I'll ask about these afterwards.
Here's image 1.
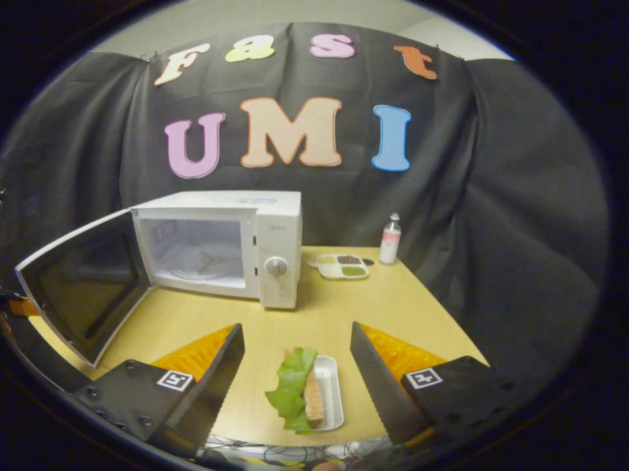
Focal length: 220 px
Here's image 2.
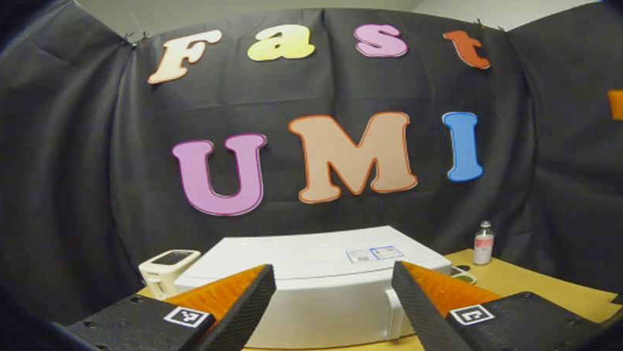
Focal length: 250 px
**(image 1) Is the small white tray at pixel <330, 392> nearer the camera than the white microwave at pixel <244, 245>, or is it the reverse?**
That would be the small white tray.

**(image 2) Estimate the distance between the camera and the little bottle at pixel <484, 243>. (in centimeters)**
Somewhere near 55.9 cm.

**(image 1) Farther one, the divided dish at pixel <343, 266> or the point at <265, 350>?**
The divided dish at pixel <343, 266> is the farther one.

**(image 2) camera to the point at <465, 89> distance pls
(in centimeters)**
It's roughly 68.5 cm from the lens.

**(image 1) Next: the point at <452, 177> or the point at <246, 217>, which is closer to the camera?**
the point at <246, 217>

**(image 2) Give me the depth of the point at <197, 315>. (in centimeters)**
About 6.9 cm.

